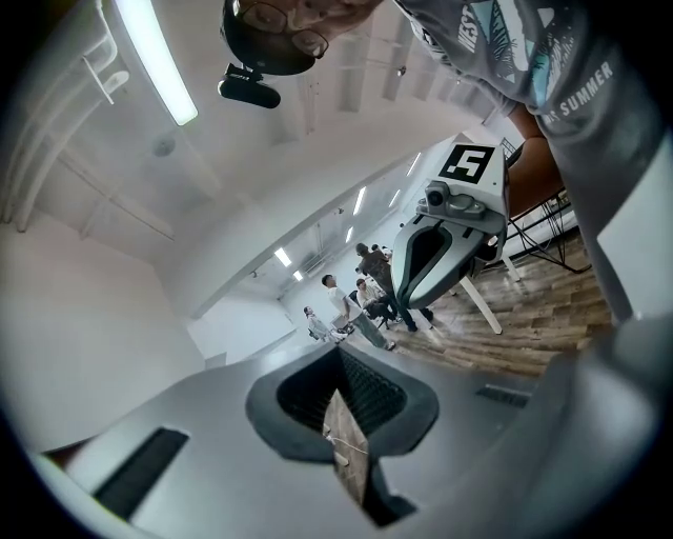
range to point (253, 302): 158.1 inches
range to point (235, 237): 63.1 inches
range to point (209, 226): 63.0 inches
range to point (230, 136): 54.4 inches
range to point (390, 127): 88.2 inches
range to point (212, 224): 63.3 inches
